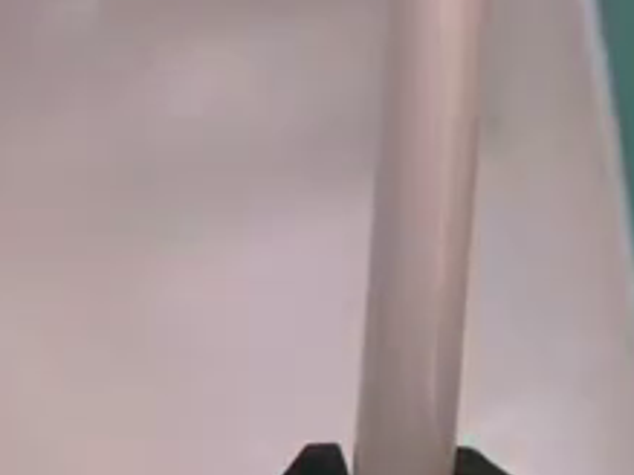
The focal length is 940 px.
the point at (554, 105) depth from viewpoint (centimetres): 22
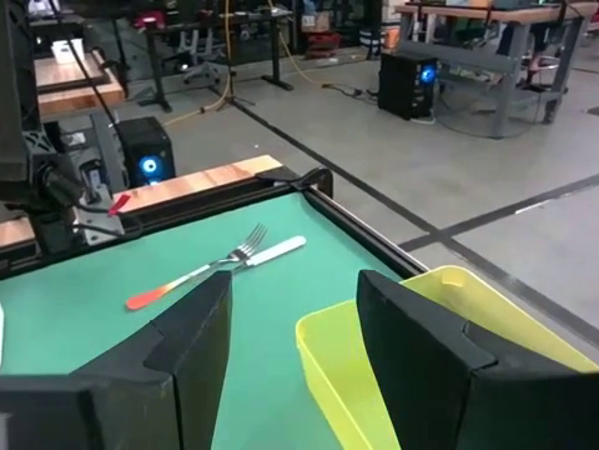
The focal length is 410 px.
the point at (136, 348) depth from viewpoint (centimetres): 6
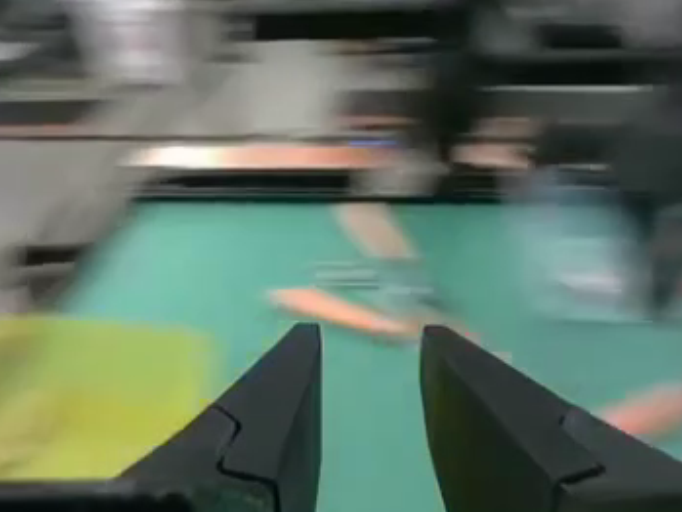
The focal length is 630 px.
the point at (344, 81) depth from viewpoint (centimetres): 376
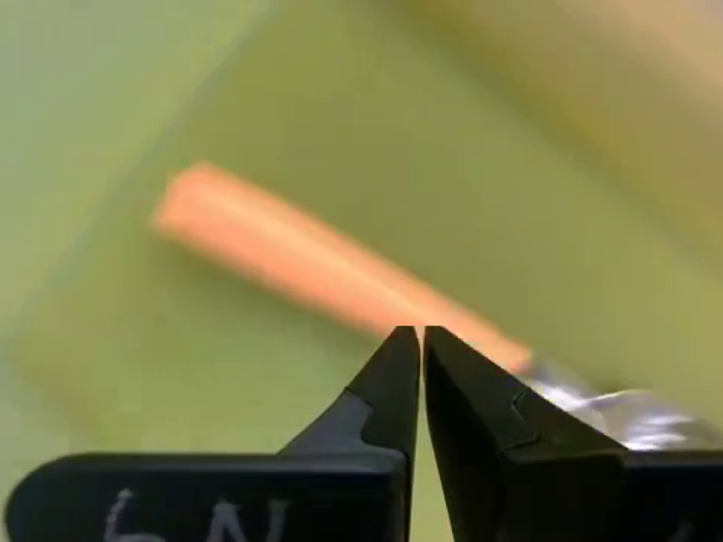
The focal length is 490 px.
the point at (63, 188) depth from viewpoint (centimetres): 15
